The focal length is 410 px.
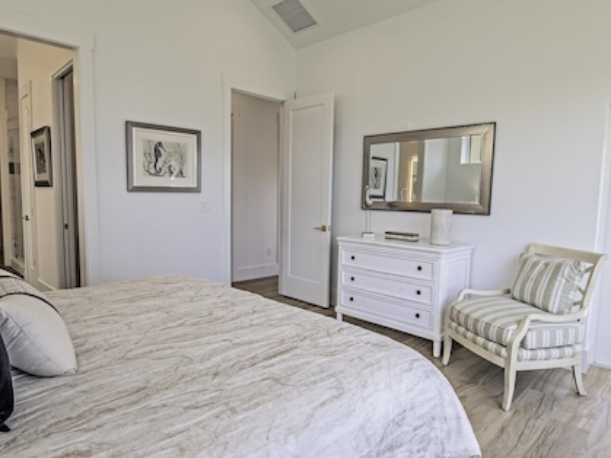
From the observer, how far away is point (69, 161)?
13.2ft

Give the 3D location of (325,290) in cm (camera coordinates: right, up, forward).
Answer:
(23, -66, 430)

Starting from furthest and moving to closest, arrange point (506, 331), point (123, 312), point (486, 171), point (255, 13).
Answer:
point (255, 13) → point (486, 171) → point (506, 331) → point (123, 312)

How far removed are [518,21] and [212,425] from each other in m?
3.44

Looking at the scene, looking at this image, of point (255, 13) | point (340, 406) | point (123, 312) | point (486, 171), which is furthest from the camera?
point (255, 13)

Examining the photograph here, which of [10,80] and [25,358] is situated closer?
[25,358]

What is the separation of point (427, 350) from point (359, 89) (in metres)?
2.61

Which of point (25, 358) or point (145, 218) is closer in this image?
point (25, 358)

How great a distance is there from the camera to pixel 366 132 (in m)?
4.11

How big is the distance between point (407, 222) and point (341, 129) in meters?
1.26

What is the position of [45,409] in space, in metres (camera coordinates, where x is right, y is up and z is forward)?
(-0.65, -0.45, 1.05)

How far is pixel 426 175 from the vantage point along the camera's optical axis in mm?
3662

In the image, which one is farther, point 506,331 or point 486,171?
point 486,171

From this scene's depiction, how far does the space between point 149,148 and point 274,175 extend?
2500 millimetres

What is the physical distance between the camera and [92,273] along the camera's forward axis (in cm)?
337

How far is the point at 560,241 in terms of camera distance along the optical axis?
2880 mm

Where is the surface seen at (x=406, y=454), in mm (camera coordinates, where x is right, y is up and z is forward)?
(312, -693, 1228)

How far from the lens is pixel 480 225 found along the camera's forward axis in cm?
331

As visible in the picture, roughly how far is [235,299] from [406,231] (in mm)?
2247

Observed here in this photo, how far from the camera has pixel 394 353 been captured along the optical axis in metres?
1.40

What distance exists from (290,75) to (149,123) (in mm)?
1803

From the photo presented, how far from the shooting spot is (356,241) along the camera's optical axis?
11.7 feet

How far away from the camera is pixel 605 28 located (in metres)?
2.64
